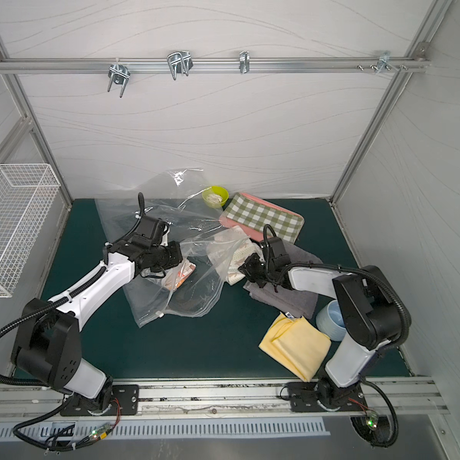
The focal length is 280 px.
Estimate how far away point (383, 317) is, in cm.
49.3
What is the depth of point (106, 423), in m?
0.716
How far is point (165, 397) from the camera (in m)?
0.767
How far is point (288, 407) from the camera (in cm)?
74.7
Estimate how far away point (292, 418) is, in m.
0.736
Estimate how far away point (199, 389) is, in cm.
77.9
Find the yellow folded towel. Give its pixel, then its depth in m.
(298, 344), 0.840 m
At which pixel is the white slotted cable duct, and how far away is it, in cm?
(89, 429), 71.5 cm
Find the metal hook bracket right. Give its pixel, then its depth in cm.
(383, 60), 78.0 cm
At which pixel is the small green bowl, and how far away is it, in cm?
(215, 196), 121.2 cm
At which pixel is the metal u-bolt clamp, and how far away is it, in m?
(118, 73), 0.802 m
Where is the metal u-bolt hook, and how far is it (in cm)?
(178, 62), 78.7 cm
